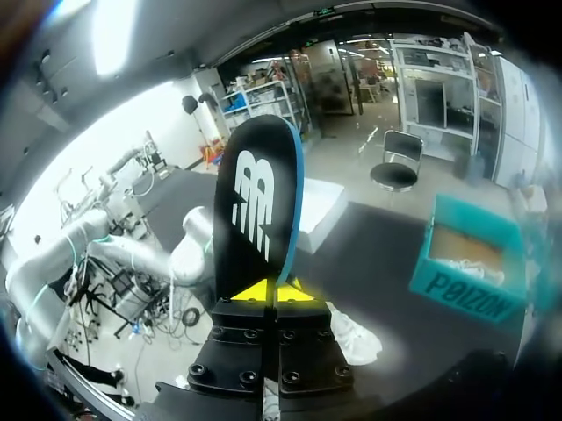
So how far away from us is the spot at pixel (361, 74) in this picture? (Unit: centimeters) About 365.7 centimeters.
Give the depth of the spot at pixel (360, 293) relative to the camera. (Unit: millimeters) About 455 millimeters.
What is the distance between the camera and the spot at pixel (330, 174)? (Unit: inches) About 95.7 inches.
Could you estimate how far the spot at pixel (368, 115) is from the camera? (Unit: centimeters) About 417.7 centimeters.
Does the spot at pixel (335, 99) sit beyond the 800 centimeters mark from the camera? No.
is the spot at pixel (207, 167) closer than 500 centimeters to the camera Yes.
